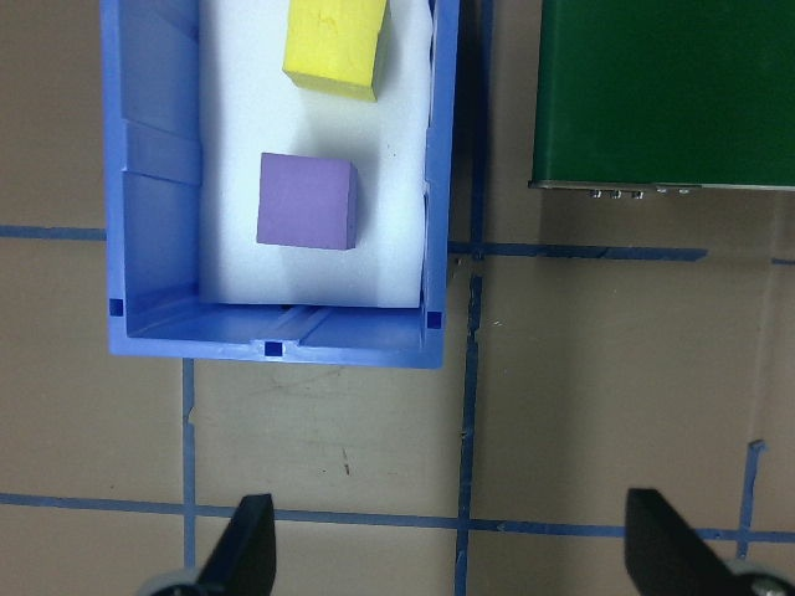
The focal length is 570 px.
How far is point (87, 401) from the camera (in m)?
0.498
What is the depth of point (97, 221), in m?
0.478
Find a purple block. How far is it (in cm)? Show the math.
Location: (307, 203)
Endpoints: (305, 248), (311, 157)
Apparent span = √((311 − 305)² + (248 − 157)²) = 91 px
Actual span ≈ 5.9 cm
Distance = focal length × actual span ÷ apparent span = 570 × 5.9 ÷ 91 = 37.0 cm
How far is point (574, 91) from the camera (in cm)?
37.9
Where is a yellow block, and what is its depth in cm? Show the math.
Location: (332, 46)
Endpoints: (286, 39), (377, 50)
Apparent span = √((377 − 286)² + (50 − 39)²) = 92 px
Actual span ≈ 5.9 cm
Distance = focal length × actual span ÷ apparent span = 570 × 5.9 ÷ 92 = 36.6 cm
